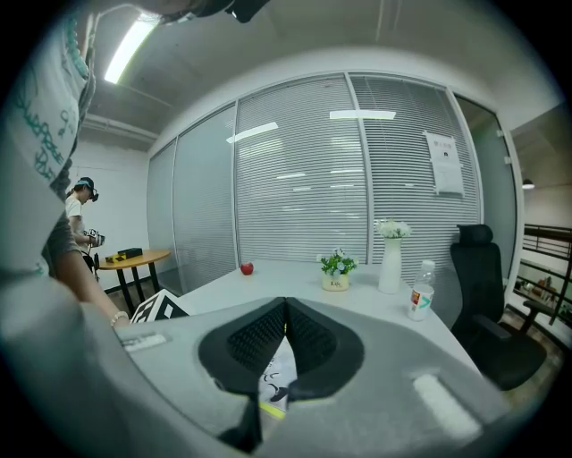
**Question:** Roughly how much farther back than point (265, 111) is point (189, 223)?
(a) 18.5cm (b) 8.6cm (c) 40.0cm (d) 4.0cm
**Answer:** c

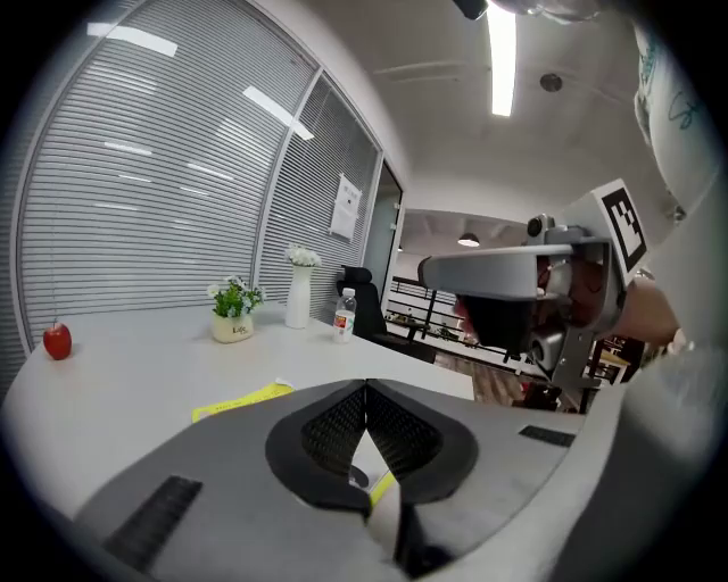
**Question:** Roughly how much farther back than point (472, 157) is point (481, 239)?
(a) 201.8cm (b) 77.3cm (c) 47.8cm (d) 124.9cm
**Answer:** a

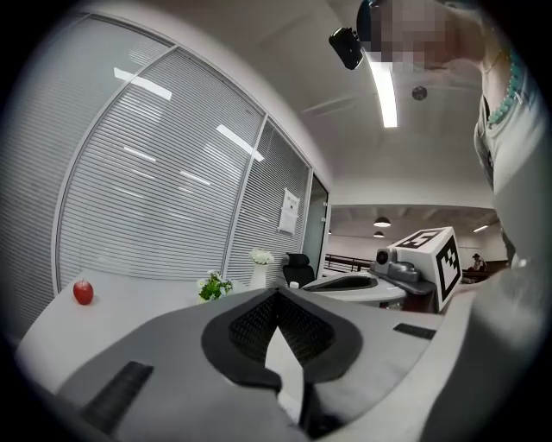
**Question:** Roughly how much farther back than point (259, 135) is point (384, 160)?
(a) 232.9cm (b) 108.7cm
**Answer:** b

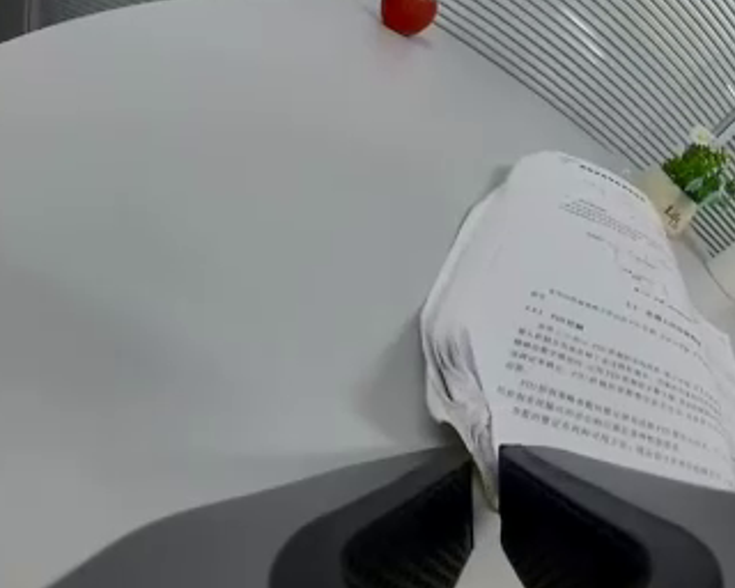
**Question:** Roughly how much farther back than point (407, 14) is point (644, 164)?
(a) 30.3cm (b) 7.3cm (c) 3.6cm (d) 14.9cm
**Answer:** a

